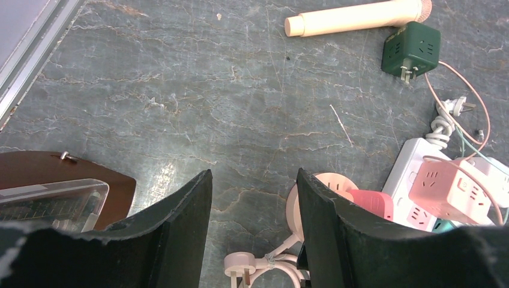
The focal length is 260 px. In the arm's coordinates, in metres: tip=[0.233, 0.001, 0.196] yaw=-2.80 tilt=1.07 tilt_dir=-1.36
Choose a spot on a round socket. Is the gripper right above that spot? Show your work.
Round socket: pixel (336, 182)
Going straight down, the gripper lands at: (223, 184)
Offset right in the image ≈ 0.142 m
Offset up in the image ≈ 0.003 m
Image right, in the arm's axes = (cos(yaw), sin(yaw)) = (cos(-2.80), sin(-2.80)) = (-0.942, -0.335)
Image up, in the arm's axes = (-sin(yaw), cos(yaw)) = (0.335, -0.942)
Move = offset right × image right + offset up × image up = 0.142 × (-0.942, -0.335) + 0.003 × (0.335, -0.942) = (-0.133, -0.050) m
Target = tip + move = (0.233, 0.001) + (-0.133, -0.050) = (0.100, -0.049) m
Distance to move = √((-0.133)² + (-0.050)²) = 0.142 m
Lined up (within 0.02 m)? 0.142 ≥ 0.02, so no
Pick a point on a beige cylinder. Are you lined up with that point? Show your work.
Beige cylinder: pixel (354, 17)
Going straight down, the gripper lands at: (223, 184)
Offset right in the image ≈ 0.179 m
Offset up in the image ≈ 0.239 m
Image right, in the arm's axes = (cos(yaw), sin(yaw)) = (cos(-2.80), sin(-2.80)) = (-0.942, -0.335)
Image up, in the arm's axes = (-sin(yaw), cos(yaw)) = (0.335, -0.942)
Move = offset right × image right + offset up × image up = 0.179 × (-0.942, -0.335) + 0.239 × (0.335, -0.942) = (-0.089, -0.285) m
Target = tip + move = (0.233, 0.001) + (-0.089, -0.285) = (0.144, -0.284) m
Distance to move = √((-0.089)² + (-0.285)²) = 0.299 m
Lined up (within 0.02 m)? 0.299 ≥ 0.02, so no
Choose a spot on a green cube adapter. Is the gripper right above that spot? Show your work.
Green cube adapter: pixel (411, 51)
Going straight down, the gripper lands at: (223, 184)
Offset right in the image ≈ 0.248 m
Offset up in the image ≈ 0.180 m
Image right, in the arm's axes = (cos(yaw), sin(yaw)) = (cos(-2.80), sin(-2.80)) = (-0.942, -0.335)
Image up, in the arm's axes = (-sin(yaw), cos(yaw)) = (0.335, -0.942)
Move = offset right × image right + offset up × image up = 0.248 × (-0.942, -0.335) + 0.180 × (0.335, -0.942) = (-0.173, -0.253) m
Target = tip + move = (0.233, 0.001) + (-0.173, -0.253) = (0.060, -0.252) m
Distance to move = √((-0.173)² + (-0.253)²) = 0.306 m
Lined up (within 0.02 m)? 0.306 ≥ 0.02, so no
